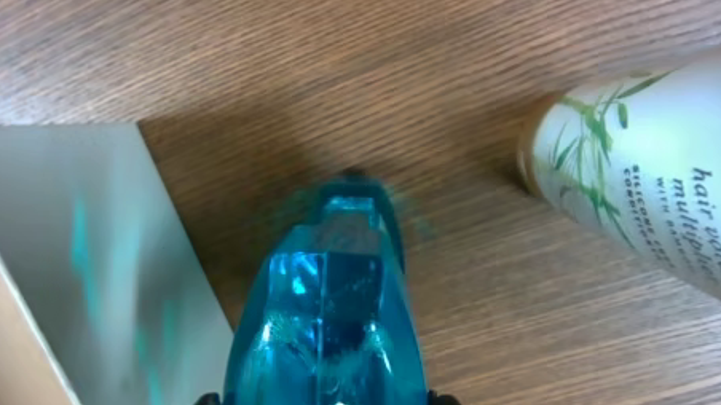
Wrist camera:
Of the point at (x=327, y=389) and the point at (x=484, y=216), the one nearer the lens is the point at (x=327, y=389).
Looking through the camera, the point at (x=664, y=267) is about 12.2 cm away.
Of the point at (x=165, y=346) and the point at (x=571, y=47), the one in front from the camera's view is the point at (x=165, y=346).
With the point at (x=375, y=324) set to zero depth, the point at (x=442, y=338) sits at 13.5 cm.
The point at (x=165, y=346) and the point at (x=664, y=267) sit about 14.7 cm from each other.
